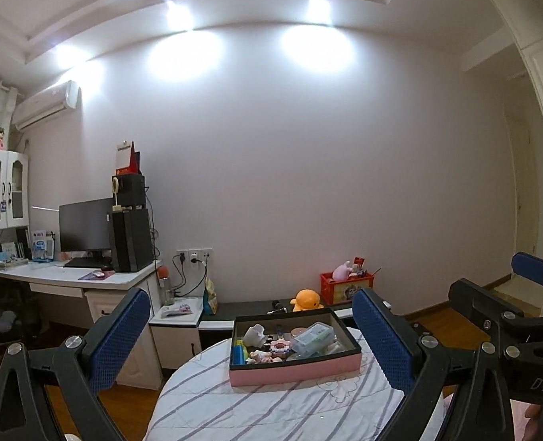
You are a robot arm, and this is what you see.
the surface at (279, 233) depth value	1.6 meters
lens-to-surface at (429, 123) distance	1.7 meters
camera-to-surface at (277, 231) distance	1.6 meters
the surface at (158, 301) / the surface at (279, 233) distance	0.9 meters
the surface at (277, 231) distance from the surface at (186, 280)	0.7 meters
